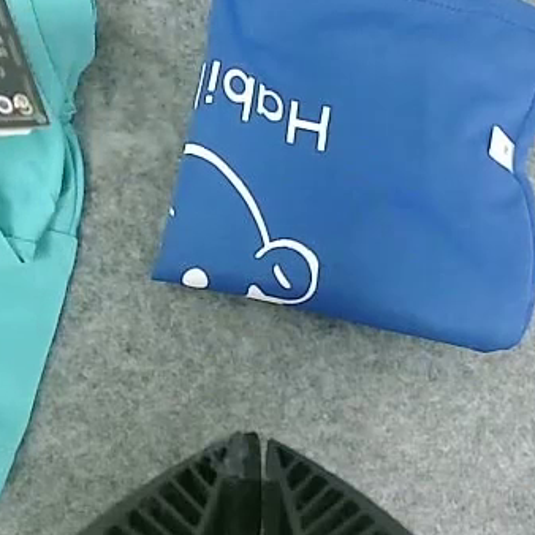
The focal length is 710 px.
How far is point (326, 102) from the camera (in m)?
0.296
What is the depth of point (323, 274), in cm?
27.9
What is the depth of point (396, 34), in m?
0.306
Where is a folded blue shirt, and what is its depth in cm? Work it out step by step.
Position in the image: (371, 165)
Opposite edges: (195, 99), (526, 170)
Size in pixels = √((526 - 195)² + (170 - 99)²) = 339 px
Real size ≈ 14.3 cm
Distance = focal length × real size / size in pixels = 710 × 14.3 / 339 = 29.9 cm
